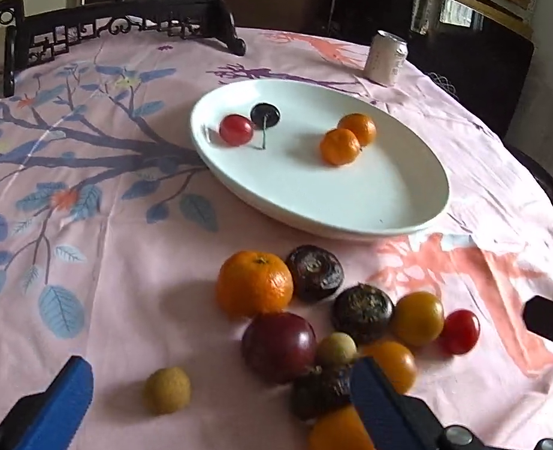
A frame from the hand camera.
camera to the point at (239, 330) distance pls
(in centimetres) Depth: 21.3 cm.
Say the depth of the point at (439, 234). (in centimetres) The depth is 32.2 cm.
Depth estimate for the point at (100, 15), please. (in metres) The camera is 0.456 m from the point at (100, 15).
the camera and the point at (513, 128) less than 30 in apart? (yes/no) No.
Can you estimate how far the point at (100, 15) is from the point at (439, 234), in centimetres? The distance is about 54.8 cm.
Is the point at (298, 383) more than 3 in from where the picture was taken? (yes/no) Yes.
